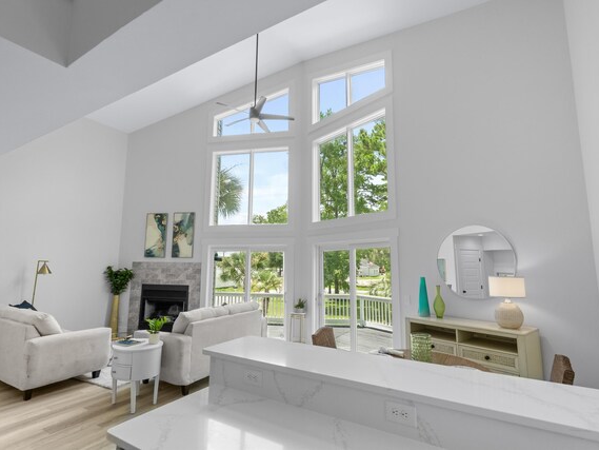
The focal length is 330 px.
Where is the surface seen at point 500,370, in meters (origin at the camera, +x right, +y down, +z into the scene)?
(1.95, 1.41, 3.18)

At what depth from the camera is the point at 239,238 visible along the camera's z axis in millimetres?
6451

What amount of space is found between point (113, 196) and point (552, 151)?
773cm

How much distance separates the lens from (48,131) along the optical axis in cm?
279

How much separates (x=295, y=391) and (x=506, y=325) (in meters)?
2.89

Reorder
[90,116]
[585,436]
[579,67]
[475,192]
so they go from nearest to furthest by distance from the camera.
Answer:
1. [585,436]
2. [579,67]
3. [475,192]
4. [90,116]

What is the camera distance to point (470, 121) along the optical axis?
13.4ft

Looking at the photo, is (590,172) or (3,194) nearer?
(590,172)

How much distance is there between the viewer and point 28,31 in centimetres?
145

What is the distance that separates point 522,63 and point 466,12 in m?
1.13

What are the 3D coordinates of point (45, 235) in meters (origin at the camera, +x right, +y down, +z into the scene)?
(-4.64, 0.19, 6.03)

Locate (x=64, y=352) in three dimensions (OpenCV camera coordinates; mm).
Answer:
(-2582, 1403, 3628)

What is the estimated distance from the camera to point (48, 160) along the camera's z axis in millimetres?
6094

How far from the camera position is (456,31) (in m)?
4.33

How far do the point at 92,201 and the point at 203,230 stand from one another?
240 centimetres

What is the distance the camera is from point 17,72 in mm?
1806

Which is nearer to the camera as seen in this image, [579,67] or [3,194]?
[579,67]

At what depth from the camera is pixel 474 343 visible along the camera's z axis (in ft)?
11.6

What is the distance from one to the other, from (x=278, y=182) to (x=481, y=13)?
406 cm

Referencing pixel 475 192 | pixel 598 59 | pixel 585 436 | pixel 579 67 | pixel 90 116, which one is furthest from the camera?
pixel 90 116

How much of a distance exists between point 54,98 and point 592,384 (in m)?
5.02

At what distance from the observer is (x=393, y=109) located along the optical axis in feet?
15.8

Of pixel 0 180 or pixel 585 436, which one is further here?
pixel 0 180
